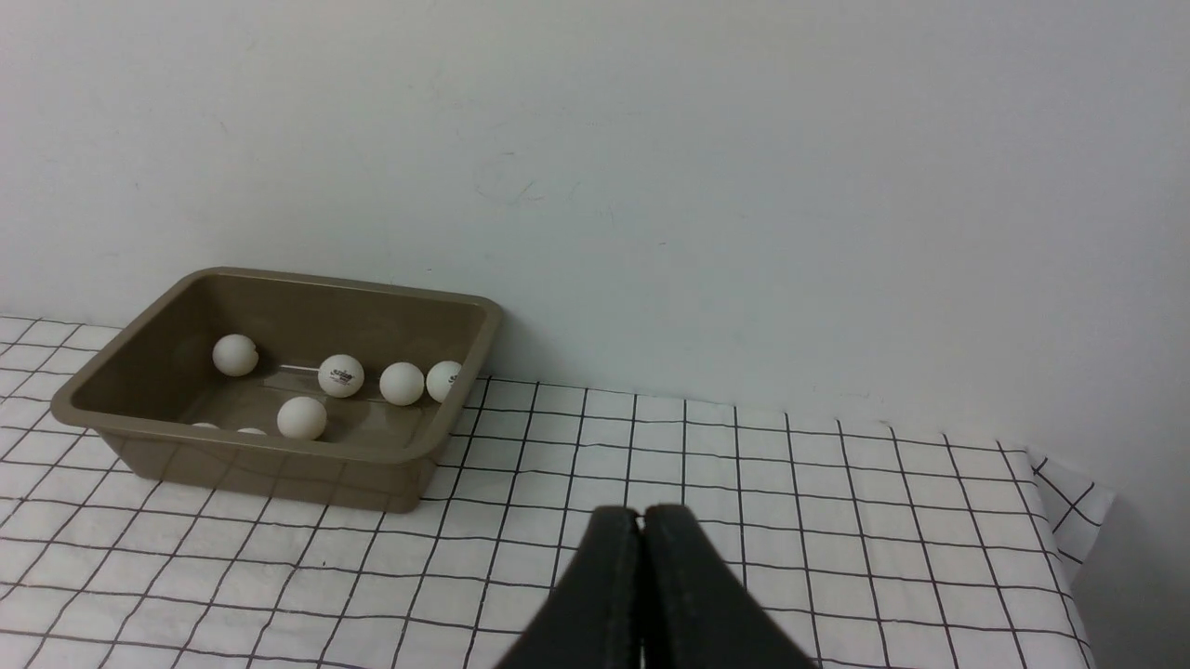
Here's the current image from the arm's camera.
**What's the span of the bin along its longest direction (cm)?**
roughly 31.0cm

